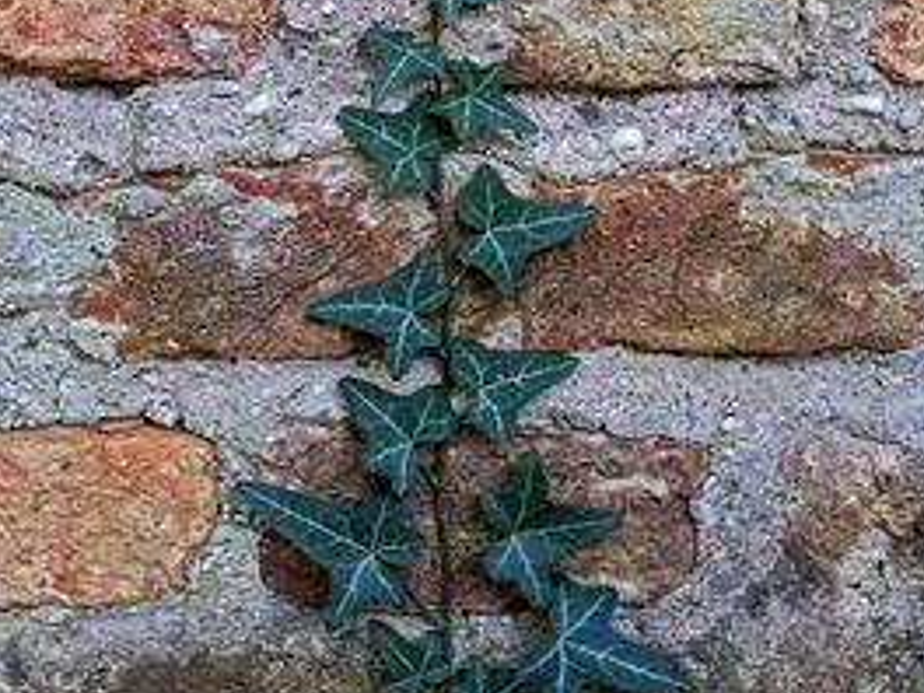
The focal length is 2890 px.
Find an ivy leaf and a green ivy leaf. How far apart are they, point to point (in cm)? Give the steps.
Ivy leaf: at (341, 540), depth ≈ 75.1 cm
Green ivy leaf: at (593, 652), depth ≈ 75.1 cm
Offset in the image plane ≈ 7.2 cm
Depth offset = 75.1 - 75.1 = 0.0 cm
Straight-line distance = √(offset in the image plane² + depth offset²) = √(7.2² + 0.0²) = 7.2 cm
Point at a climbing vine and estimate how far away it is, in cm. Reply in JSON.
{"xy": [411, 446], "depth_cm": 75.0}
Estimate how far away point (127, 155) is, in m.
0.747
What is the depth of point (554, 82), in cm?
75.3
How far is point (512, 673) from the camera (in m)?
0.757
